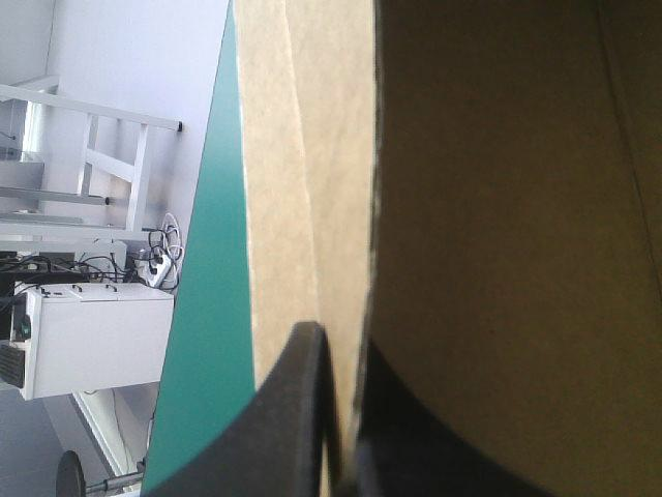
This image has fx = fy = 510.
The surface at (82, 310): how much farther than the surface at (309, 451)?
1.89 meters

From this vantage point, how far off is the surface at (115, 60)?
2.75 meters

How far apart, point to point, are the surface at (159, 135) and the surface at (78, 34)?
1.43 meters

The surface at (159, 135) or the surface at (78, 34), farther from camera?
the surface at (78, 34)

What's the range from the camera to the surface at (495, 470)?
0.06 meters

